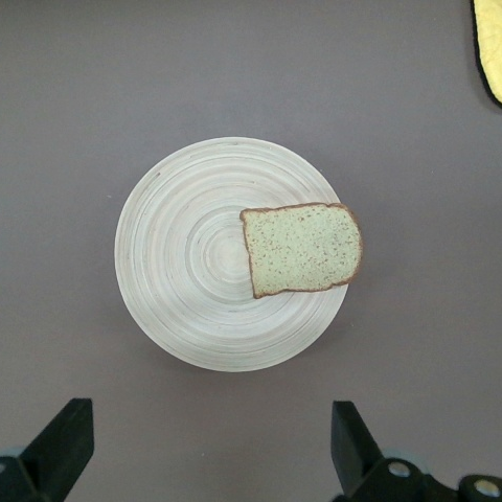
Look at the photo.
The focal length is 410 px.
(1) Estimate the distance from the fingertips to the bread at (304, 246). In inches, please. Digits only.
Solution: 14.1
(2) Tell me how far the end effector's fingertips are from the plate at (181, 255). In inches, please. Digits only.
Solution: 15.1
